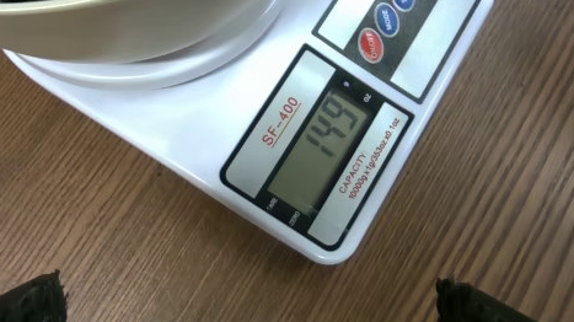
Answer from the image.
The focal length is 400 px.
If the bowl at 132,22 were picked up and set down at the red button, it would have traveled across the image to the right.
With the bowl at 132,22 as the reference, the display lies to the right in the picture.
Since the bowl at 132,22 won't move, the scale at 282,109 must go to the left in the image to meet it.
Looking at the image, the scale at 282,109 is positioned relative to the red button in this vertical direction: down.
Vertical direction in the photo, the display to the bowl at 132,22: up.
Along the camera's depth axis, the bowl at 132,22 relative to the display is closer.
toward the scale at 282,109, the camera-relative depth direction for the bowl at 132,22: farther
